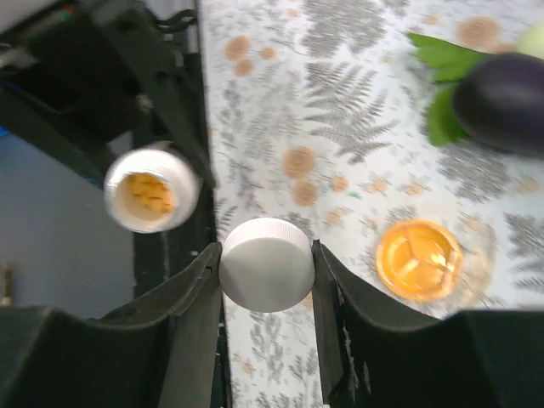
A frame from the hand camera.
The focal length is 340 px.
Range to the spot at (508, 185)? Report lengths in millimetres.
307
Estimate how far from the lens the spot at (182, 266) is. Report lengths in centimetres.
41.9
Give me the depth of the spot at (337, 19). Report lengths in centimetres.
43.0
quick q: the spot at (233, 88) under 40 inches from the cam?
Yes
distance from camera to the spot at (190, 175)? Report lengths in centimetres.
20.0
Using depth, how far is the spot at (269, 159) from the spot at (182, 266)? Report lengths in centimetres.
17.2
